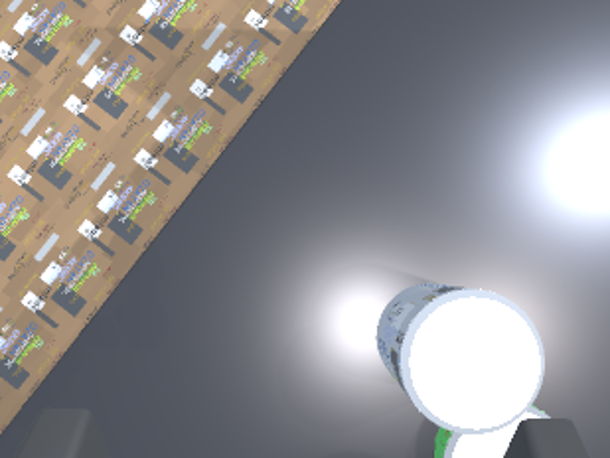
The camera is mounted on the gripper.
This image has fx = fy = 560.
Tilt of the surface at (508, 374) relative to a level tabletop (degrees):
0 degrees
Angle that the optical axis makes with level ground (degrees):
86 degrees
